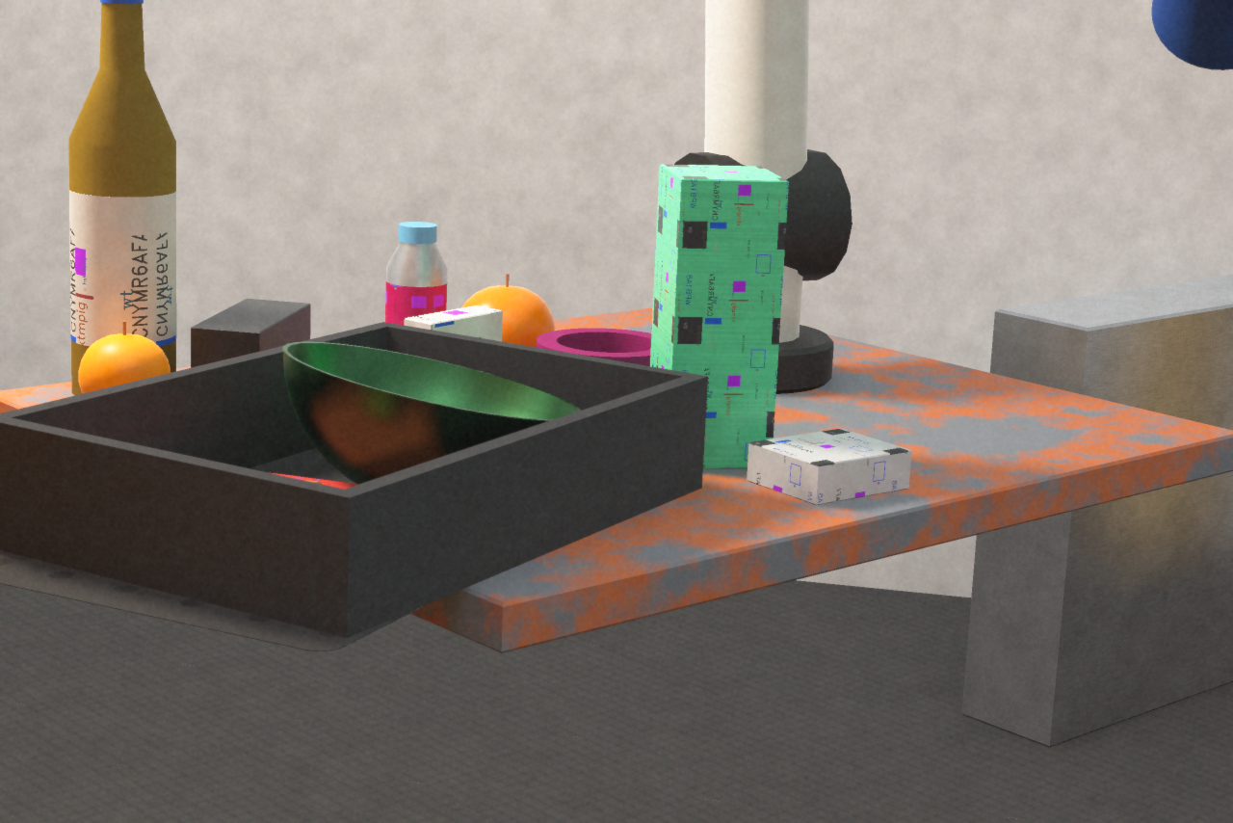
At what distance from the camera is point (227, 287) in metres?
4.038

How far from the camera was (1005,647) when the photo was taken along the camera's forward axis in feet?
10.717

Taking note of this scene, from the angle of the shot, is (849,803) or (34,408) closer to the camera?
(34,408)

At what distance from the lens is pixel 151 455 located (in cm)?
122.9

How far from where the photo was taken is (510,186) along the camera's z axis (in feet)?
12.791

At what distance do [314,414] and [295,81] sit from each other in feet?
8.717

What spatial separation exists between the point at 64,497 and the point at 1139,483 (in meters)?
0.777

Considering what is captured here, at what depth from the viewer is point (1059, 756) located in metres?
3.201

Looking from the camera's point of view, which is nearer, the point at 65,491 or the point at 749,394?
the point at 65,491

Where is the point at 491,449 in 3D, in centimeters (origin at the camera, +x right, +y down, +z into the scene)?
(-6.9, 2.1, 127.2)

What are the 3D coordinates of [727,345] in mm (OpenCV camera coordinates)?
(74, -44, 1530)

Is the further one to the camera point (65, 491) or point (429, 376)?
point (429, 376)

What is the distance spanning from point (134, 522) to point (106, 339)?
1.268 feet

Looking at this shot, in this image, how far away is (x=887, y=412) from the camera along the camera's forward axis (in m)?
1.738

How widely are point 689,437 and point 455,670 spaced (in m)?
2.020

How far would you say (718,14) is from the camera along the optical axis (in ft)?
5.795

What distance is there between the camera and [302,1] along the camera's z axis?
3898 millimetres
